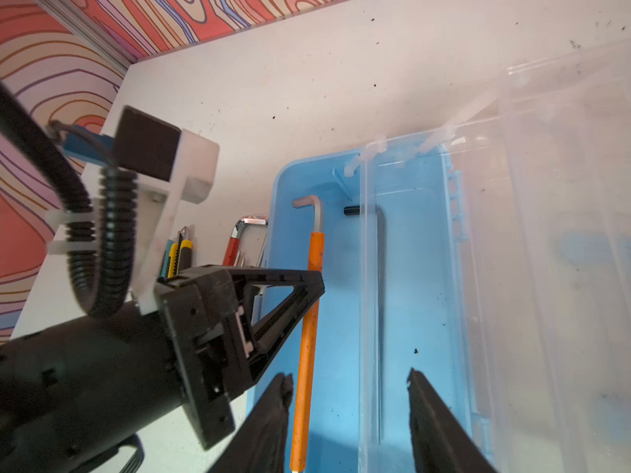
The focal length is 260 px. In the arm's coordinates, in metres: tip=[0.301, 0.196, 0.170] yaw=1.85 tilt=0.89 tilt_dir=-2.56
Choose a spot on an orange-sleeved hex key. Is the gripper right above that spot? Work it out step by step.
Orange-sleeved hex key: at (307, 352)
Spot straight below the gripper: (404, 361)
Offset right in the image ≈ -0.060 m
Offset up in the image ≈ 0.009 m
Image right, in the arm's axes = (cos(yaw), sin(yaw)) = (cos(1.85), sin(1.85)) = (-0.276, 0.961)
Image up, in the arm's axes = (-sin(yaw), cos(yaw)) = (-0.961, -0.276)
Move = offset right × image right + offset up × image up = -0.060 × (-0.276, 0.961) + 0.009 × (-0.961, -0.276) = (0.008, -0.060) m
Target = tip + move = (0.301, 0.196) + (0.008, -0.060) = (0.309, 0.136) m
Distance to move = √(0.008² + (-0.060)²) = 0.061 m
Lined up (within 0.02 m)? 0.061 ≥ 0.02, so no
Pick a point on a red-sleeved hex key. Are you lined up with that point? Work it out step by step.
Red-sleeved hex key: at (234, 245)
Spot straight below the gripper: (404, 361)
Offset right in the image ≈ -0.199 m
Offset up in the image ≈ 0.124 m
Image right, in the arm's axes = (cos(yaw), sin(yaw)) = (cos(1.85), sin(1.85)) = (-0.276, 0.961)
Image up, in the arm's axes = (-sin(yaw), cos(yaw)) = (-0.961, -0.276)
Move = offset right × image right + offset up × image up = -0.199 × (-0.276, 0.961) + 0.124 × (-0.961, -0.276) = (-0.064, -0.225) m
Target = tip + move = (0.301, 0.196) + (-0.064, -0.225) = (0.237, -0.029) m
Distance to move = √((-0.064)² + (-0.225)²) = 0.234 m
Lined up (within 0.02 m)? 0.234 ≥ 0.02, so no
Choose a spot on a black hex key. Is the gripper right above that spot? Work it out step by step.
Black hex key: at (380, 311)
Spot straight below the gripper: (404, 361)
Offset right in the image ≈ -0.019 m
Offset up in the image ≈ 0.040 m
Image right, in the arm's axes = (cos(yaw), sin(yaw)) = (cos(1.85), sin(1.85)) = (-0.276, 0.961)
Image up, in the arm's axes = (-sin(yaw), cos(yaw)) = (-0.961, -0.276)
Move = offset right × image right + offset up × image up = -0.019 × (-0.276, 0.961) + 0.040 × (-0.961, -0.276) = (-0.033, -0.029) m
Target = tip + move = (0.301, 0.196) + (-0.033, -0.029) = (0.268, 0.167) m
Distance to move = √((-0.033)² + (-0.029)²) = 0.044 m
Lined up (within 0.02 m)? 0.044 ≥ 0.02, so no
